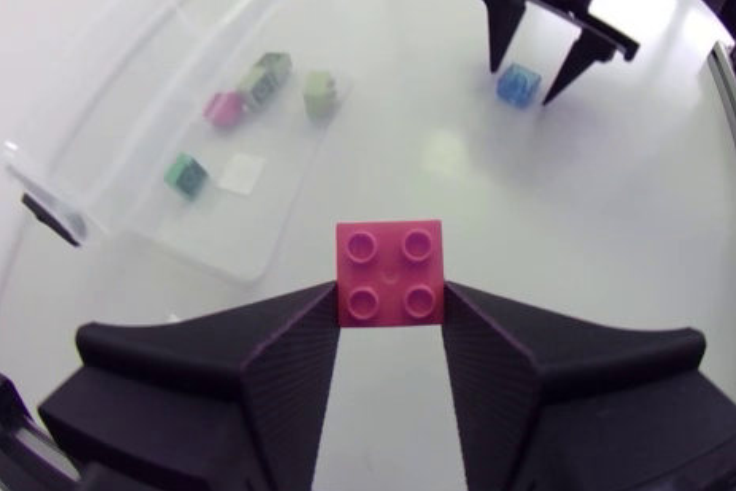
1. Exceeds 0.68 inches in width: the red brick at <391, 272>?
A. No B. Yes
B. Yes
